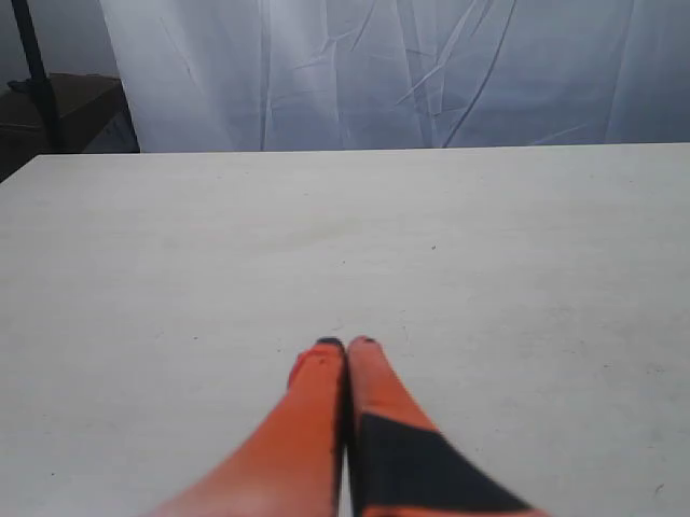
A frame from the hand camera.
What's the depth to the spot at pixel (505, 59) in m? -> ~0.746 metres
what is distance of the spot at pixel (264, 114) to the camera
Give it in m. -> ~0.780 metres
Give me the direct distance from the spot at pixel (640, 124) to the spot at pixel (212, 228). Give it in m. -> ~0.638 metres
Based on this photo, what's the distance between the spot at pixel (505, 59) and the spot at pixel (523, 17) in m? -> ~0.057 metres
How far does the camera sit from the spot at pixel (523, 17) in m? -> ~0.718 metres
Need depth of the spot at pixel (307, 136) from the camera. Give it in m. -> ~0.800 metres
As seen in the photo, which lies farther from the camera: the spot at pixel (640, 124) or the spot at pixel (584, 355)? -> the spot at pixel (640, 124)
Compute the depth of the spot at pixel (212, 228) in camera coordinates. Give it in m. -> ~0.523 metres
